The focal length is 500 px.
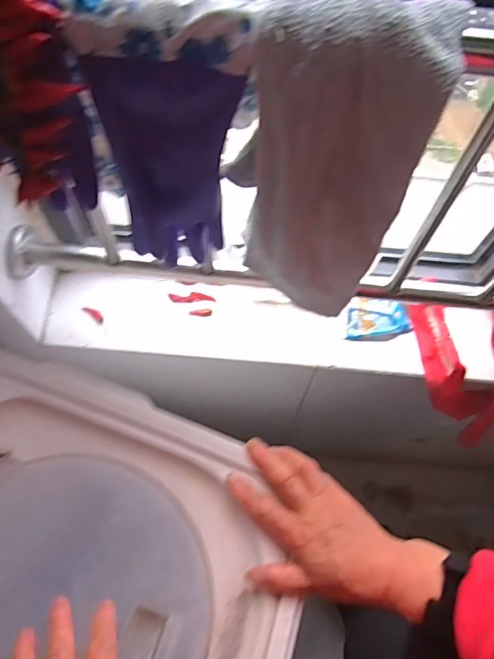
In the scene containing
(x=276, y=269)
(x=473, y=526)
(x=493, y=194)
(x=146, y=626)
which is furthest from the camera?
(x=473, y=526)

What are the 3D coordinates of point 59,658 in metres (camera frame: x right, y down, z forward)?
(-0.126, 0.221, 0.341)

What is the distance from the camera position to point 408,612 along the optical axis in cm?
36.6

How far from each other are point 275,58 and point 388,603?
0.406 metres

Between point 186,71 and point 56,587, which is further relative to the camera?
point 56,587

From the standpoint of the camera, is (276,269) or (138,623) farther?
(276,269)

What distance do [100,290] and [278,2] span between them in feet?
1.773

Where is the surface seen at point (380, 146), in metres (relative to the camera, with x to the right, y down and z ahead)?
(0.106, -0.145, 0.388)

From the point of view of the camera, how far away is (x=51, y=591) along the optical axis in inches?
16.20

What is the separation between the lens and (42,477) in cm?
45.1

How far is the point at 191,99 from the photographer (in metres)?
0.383

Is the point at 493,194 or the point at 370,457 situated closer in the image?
the point at 493,194

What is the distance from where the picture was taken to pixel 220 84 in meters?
0.366

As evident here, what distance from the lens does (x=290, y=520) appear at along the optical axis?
41.3cm

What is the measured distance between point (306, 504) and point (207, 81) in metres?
0.349

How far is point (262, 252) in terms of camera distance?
52.1 centimetres

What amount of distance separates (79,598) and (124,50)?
1.390 feet

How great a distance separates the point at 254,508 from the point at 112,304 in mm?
454

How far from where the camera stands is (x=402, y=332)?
2.508 feet

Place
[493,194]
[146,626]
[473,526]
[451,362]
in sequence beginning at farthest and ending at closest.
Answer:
[473,526] → [493,194] → [451,362] → [146,626]

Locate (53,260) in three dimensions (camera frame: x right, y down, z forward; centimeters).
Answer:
(-25.9, -9.2, 67.0)

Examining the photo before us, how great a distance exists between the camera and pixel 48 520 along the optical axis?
17.21 inches

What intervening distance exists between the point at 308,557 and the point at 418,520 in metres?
0.977
